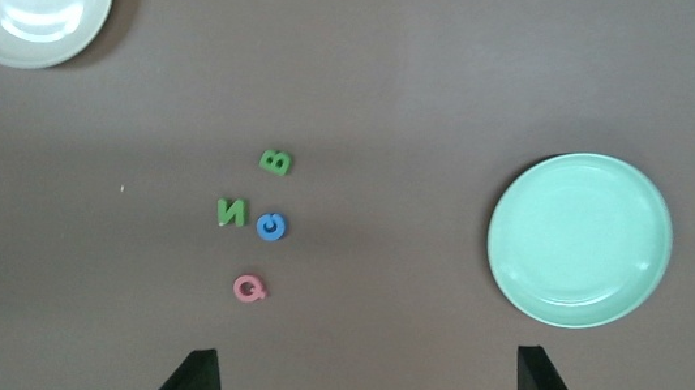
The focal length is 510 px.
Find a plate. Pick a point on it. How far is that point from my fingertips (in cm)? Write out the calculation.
Where the fingertips would meet: at (368, 356), depth ≈ 16.4 cm
Plate: at (579, 228), depth ≈ 57.0 cm
Ahead = object depth − fingertip depth = 57.0 − 16.4 = 40.6 cm
Right of the fingertips ≈ 21.2 cm
Down from the fingertips ≈ 0.4 cm
Total distance = √(ahead² + right² + down²) = √(40.6² + 21.2² + 0.4²) = 45.8 cm
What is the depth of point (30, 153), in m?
0.58
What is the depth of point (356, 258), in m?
0.59
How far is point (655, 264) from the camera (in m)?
0.56
